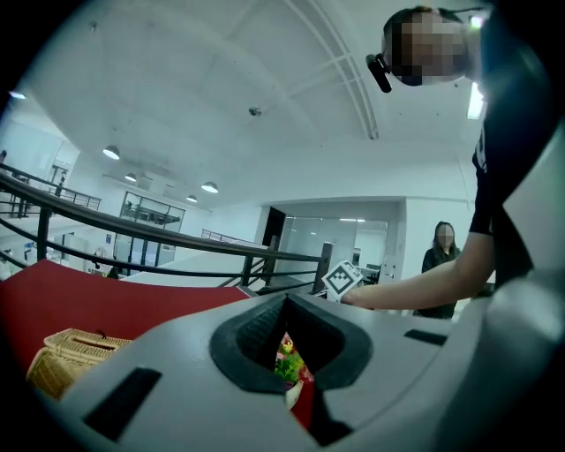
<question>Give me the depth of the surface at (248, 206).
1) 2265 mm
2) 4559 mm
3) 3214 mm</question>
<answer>2</answer>
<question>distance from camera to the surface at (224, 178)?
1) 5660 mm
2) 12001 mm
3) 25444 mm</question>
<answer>1</answer>
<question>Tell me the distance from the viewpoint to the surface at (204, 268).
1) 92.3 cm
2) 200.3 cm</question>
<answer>2</answer>
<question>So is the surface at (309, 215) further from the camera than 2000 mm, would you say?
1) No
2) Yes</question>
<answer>2</answer>
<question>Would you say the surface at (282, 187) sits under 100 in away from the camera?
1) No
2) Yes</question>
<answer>1</answer>
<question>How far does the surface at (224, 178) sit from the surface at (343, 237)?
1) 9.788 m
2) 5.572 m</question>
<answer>2</answer>
